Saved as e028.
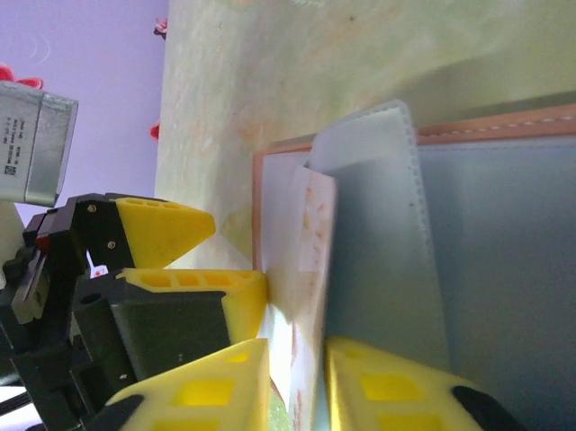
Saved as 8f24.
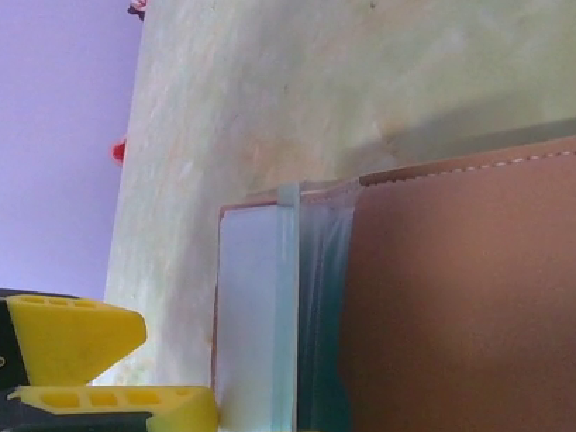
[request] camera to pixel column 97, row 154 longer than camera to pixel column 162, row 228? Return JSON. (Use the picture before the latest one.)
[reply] {"value": true}
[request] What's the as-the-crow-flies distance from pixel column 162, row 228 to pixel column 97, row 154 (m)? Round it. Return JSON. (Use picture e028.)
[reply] {"value_m": 0.44}
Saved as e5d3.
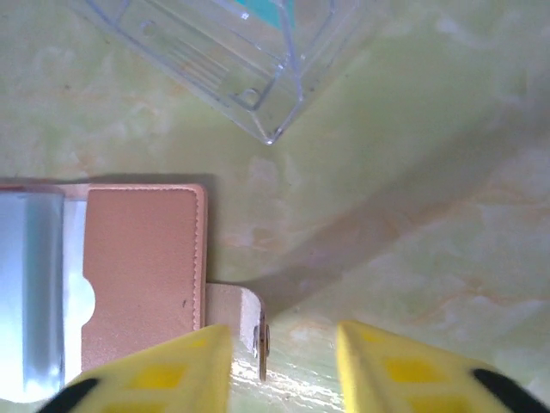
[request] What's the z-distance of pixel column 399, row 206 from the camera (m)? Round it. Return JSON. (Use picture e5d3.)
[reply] {"value_m": 0.12}
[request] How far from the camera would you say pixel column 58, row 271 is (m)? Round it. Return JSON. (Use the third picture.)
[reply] {"value_m": 0.16}
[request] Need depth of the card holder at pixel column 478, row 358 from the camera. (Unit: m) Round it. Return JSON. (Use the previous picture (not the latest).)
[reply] {"value_m": 0.08}
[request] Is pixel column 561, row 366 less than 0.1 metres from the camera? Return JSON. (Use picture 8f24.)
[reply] {"value": true}
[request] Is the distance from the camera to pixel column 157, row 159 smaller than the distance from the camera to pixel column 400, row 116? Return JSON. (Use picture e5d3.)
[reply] {"value": false}
